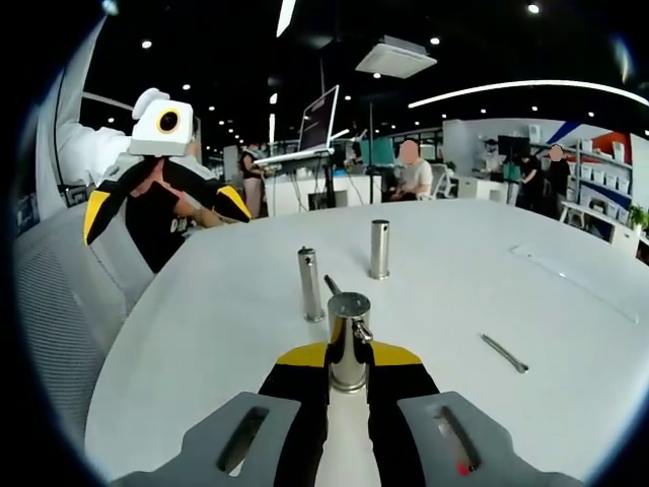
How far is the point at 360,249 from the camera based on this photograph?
1.050 ft

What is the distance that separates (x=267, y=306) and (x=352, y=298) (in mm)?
123

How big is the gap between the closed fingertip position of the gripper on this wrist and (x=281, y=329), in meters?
0.065

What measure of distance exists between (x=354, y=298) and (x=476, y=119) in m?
5.984

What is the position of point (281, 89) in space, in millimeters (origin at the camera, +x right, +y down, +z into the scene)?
(-1051, -2998, 3156)

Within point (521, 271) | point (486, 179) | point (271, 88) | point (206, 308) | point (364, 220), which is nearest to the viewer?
point (206, 308)

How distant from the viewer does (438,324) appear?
15.9cm

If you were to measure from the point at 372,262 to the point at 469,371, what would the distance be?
0.154m

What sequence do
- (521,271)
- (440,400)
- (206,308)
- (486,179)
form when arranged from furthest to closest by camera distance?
1. (486,179)
2. (521,271)
3. (206,308)
4. (440,400)

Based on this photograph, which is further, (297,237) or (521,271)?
(297,237)

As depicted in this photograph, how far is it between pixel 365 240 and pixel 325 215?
0.689ft

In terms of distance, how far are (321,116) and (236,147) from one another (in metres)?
4.689

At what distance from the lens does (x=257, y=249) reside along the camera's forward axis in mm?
340

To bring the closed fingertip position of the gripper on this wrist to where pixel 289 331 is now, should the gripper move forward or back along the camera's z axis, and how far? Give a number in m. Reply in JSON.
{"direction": "forward", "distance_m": 0.038}

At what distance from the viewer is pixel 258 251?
1.090 feet

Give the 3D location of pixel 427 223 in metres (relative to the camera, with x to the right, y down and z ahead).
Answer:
(0.197, -0.055, 0.441)

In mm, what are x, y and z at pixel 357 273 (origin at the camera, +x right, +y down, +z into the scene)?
(24, 29, 252)

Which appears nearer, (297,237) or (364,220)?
(297,237)

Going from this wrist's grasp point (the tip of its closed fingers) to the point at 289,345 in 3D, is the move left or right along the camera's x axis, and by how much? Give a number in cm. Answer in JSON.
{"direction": "left", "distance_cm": 4.0}

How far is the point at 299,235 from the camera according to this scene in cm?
39.5

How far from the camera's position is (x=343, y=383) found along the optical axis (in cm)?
11.0

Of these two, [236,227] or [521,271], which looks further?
[236,227]

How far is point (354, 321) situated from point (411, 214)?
483 mm

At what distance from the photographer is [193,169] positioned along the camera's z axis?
7.38 inches

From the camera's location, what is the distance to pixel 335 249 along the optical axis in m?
0.325

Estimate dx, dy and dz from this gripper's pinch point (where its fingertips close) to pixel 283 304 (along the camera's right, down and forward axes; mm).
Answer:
(-56, -8, 73)

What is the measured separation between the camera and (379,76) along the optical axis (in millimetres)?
2826
